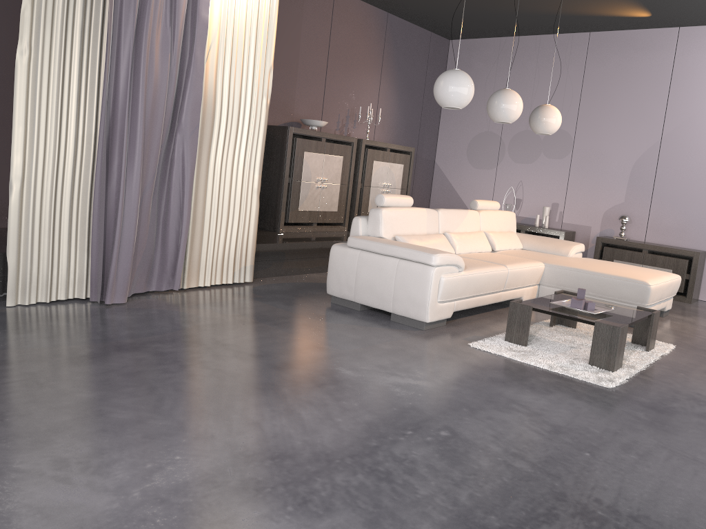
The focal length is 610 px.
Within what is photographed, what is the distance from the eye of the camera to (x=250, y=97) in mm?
4694

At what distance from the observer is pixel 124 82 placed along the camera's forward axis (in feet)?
12.4

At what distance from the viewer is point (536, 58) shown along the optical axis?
26.0 feet

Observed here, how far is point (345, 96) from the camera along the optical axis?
726 centimetres

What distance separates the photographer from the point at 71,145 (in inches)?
147

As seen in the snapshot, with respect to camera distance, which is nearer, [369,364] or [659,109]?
[369,364]

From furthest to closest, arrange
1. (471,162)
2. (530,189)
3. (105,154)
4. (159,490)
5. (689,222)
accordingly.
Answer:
1. (471,162)
2. (530,189)
3. (689,222)
4. (105,154)
5. (159,490)

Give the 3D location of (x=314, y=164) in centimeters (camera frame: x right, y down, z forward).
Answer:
(-41, -73, 643)

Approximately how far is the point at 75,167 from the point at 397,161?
4.43 meters

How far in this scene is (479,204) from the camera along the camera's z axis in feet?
19.5

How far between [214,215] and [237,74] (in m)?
1.08

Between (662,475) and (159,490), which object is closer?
(159,490)

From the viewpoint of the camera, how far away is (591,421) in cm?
280

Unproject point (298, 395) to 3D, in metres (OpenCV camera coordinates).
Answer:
(-0.24, 0.72, 2.72)

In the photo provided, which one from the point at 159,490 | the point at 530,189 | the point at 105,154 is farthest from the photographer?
the point at 530,189

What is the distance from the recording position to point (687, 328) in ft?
17.0

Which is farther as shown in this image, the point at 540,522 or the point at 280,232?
the point at 280,232

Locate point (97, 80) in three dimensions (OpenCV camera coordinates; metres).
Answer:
(-1.58, -0.95, 3.77)

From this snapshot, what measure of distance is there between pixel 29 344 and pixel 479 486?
2.24 m

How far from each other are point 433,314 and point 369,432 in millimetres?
1769

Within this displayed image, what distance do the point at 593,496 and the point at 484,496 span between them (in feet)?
1.31

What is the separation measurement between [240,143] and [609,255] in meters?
4.52

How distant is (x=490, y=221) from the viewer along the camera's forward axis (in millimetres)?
5952
